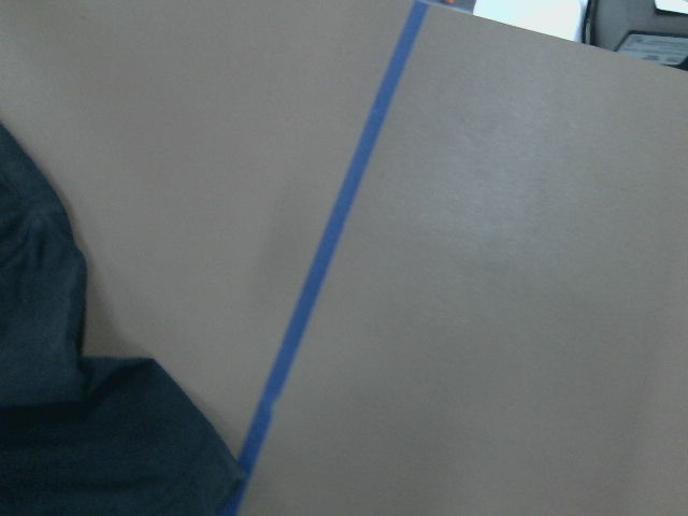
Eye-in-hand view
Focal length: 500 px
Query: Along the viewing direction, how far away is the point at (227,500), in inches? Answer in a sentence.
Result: The estimated depth of the point at (227,500) from the camera is 10.3 inches.
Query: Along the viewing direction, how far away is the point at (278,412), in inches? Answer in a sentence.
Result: The estimated depth of the point at (278,412) from the camera is 10.7 inches.
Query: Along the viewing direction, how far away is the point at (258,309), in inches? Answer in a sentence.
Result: The estimated depth of the point at (258,309) from the camera is 11.2 inches.
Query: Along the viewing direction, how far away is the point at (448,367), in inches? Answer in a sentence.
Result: The estimated depth of the point at (448,367) from the camera is 10.7 inches.
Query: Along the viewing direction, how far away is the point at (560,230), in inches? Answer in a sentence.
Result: The estimated depth of the point at (560,230) from the camera is 11.3 inches.
